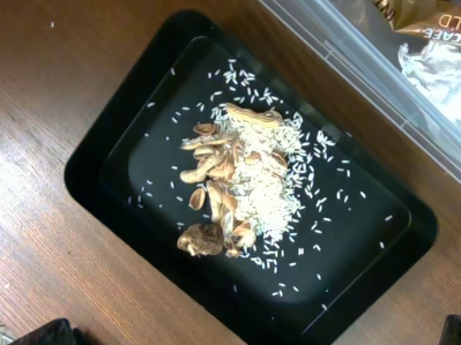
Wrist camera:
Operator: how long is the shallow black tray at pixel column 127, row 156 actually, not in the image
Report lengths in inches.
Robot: 10.8 in
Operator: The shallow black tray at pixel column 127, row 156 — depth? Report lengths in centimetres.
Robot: 34.7 cm
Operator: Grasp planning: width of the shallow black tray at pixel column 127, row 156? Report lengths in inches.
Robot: 7.6 in
